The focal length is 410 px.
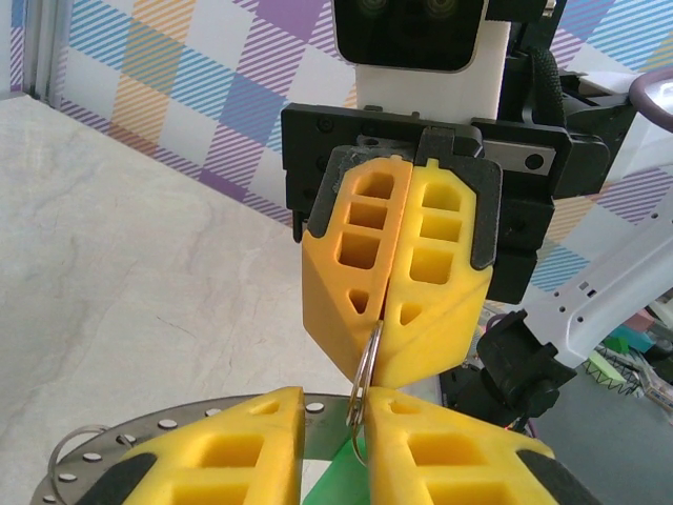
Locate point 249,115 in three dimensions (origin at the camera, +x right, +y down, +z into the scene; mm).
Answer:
(-133, -229, 681)

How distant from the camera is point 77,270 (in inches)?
16.27

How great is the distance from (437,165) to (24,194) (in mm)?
509

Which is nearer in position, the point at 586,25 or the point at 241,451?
the point at 241,451

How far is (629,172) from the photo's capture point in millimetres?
260

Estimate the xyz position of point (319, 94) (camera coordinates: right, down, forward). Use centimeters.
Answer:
(-1.8, -25.2, 65.1)

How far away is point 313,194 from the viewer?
0.531 feet

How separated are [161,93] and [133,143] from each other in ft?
0.363

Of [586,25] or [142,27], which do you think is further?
[142,27]

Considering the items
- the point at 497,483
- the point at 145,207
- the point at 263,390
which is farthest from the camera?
the point at 145,207

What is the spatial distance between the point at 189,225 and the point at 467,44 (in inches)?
19.37

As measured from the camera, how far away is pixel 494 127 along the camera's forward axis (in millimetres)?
141

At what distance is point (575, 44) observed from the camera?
0.573 meters

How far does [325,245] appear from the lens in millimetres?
108

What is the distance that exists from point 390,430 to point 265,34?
0.668 m

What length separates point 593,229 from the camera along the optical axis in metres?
0.702

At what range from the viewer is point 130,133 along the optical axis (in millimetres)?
721
